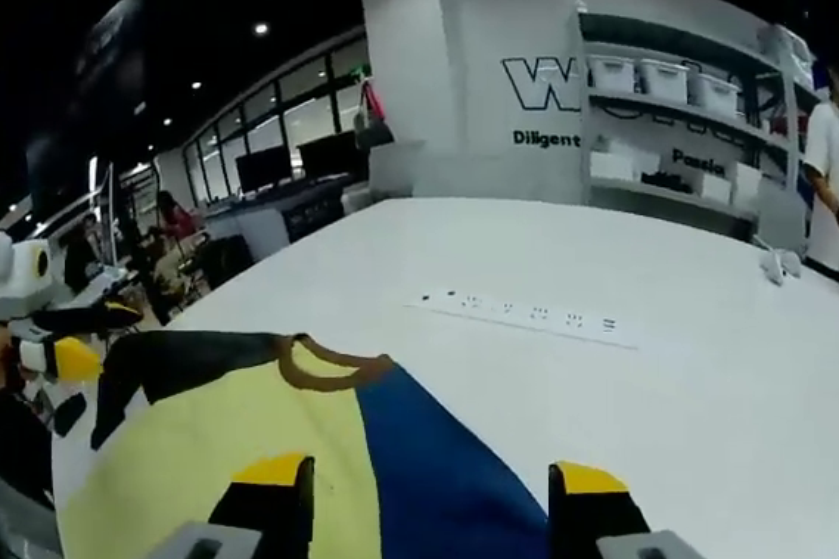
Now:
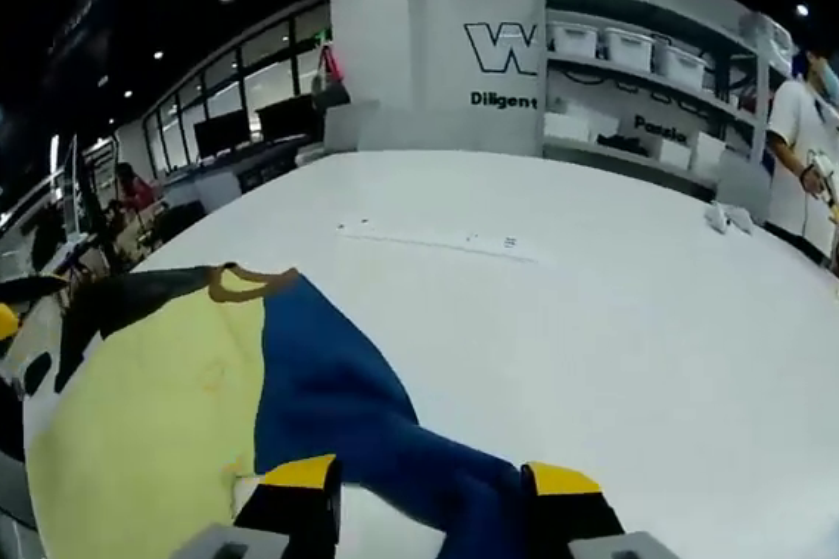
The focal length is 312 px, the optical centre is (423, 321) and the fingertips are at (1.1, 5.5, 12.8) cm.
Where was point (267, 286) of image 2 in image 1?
[357, 375]
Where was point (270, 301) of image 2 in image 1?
[365, 395]
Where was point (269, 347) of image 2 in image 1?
[377, 460]
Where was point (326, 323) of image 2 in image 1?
[444, 434]
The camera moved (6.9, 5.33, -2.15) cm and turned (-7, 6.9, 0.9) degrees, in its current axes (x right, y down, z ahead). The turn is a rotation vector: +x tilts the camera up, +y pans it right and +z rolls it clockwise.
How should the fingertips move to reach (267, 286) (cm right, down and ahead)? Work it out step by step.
Same point in image 1: (357, 375)
Lens distortion: too large to triangulate
Estimated depth ≈ 29.6 cm
Right of the camera ≈ -16.3 cm
Down from the camera ≈ -3.6 cm
From the fingertips = (right, down, depth) - fingertips = (-16.3, -3.6, 29.6) - (1.1, 5.5, 12.8) = (-17.4, -9.1, 16.8) cm
If I closed now, would that point be between the fingertips? no
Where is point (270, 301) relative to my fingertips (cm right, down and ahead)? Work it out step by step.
Same point in image 1: (365, 395)
Lens distortion: too large to triangulate
Estimated depth ≈ 27.7 cm
Right of the camera ≈ -14.8 cm
Down from the camera ≈ -1.9 cm
From the fingertips = (right, down, depth) - fingertips = (-14.8, -1.9, 27.7) - (1.1, 5.5, 12.8) = (-15.9, -7.4, 14.9) cm
If I closed now, would that point be between the fingertips? no
